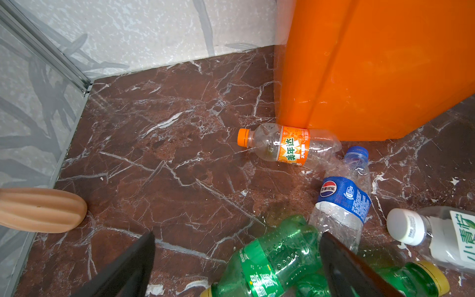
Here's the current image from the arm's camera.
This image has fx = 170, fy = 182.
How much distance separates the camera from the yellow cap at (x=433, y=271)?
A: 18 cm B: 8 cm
A: 18 cm
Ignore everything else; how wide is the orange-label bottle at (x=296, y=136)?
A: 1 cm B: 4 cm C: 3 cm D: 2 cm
B: 4 cm
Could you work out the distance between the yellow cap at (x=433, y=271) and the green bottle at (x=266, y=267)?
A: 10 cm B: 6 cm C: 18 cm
C: 18 cm
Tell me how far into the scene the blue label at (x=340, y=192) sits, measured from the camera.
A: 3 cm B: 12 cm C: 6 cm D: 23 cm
D: 23 cm
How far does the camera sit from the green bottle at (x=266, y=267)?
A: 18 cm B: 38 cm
A: 18 cm
